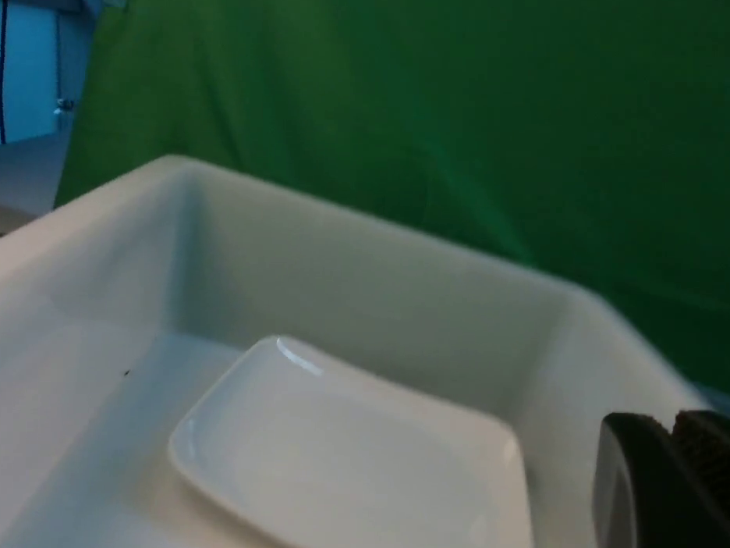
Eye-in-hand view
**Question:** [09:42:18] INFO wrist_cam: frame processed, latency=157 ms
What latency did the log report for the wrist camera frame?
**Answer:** 157 ms

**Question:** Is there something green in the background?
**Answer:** Yes, a large green sheet hangs behind the white container.

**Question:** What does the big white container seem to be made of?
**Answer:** Probably plastic.

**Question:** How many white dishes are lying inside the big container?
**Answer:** Just one.

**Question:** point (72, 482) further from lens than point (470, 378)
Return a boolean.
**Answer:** False

